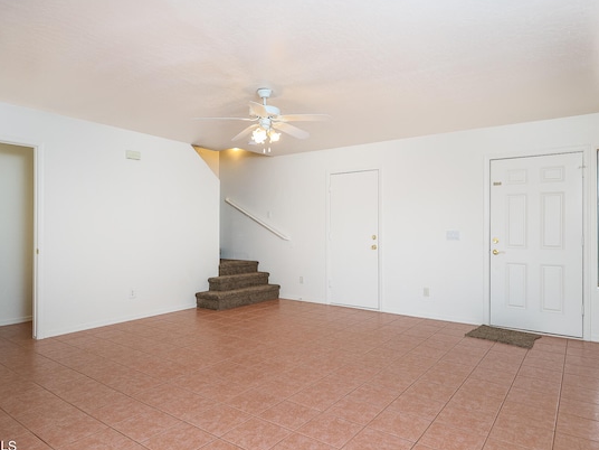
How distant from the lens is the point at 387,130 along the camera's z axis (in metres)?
5.17

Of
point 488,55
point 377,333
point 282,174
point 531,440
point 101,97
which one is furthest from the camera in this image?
point 282,174

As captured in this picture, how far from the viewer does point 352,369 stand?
3.44 metres

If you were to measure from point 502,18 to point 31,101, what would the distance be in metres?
4.33

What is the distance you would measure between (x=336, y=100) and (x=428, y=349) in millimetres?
2724

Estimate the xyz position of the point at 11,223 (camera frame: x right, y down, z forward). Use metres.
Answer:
(-3.86, -0.02, 5.14)

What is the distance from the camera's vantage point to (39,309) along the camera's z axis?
4327mm

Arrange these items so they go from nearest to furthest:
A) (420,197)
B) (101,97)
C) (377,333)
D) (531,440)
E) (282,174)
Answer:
(531,440)
(101,97)
(377,333)
(420,197)
(282,174)

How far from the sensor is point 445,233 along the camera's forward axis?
210 inches

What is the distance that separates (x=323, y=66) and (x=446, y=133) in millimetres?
2861

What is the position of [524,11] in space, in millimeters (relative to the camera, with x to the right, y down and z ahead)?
(1331, -1259, 2330)

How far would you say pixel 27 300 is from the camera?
208 inches

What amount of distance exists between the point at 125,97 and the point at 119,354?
255 cm

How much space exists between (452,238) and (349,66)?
10.2ft

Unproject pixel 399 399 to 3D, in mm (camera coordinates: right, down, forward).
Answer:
(737, 1281, 2858)

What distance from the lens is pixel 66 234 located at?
4.58 metres

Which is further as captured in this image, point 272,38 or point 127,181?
point 127,181

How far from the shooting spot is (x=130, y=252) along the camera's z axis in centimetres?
528

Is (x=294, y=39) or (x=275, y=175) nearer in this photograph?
(x=294, y=39)

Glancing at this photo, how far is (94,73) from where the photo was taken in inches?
127

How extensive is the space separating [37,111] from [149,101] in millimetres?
1435

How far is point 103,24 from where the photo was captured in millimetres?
2443

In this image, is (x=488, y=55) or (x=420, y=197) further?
(x=420, y=197)
